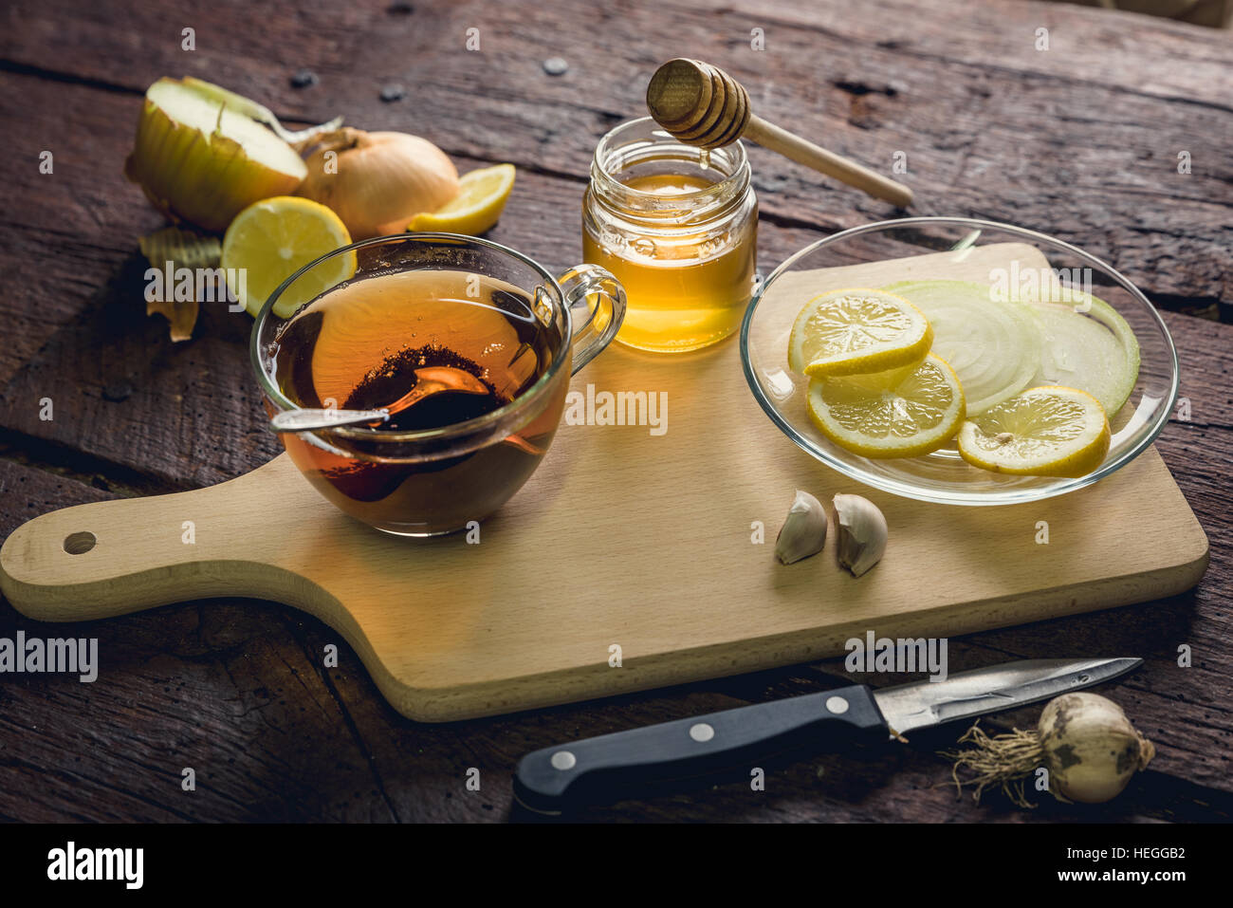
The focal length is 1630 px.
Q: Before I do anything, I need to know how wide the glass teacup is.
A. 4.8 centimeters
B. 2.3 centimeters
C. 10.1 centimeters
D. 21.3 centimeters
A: C
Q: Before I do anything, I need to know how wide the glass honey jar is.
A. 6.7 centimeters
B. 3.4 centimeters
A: A
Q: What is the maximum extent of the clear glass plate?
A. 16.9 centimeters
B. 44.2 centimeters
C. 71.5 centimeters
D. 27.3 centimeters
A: A
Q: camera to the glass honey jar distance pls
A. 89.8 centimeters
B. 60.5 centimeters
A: B
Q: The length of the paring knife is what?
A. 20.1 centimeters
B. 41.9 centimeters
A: A
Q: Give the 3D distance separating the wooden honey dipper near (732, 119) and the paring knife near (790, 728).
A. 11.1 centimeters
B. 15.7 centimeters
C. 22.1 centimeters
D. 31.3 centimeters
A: C
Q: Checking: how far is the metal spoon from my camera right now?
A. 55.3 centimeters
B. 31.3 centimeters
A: A
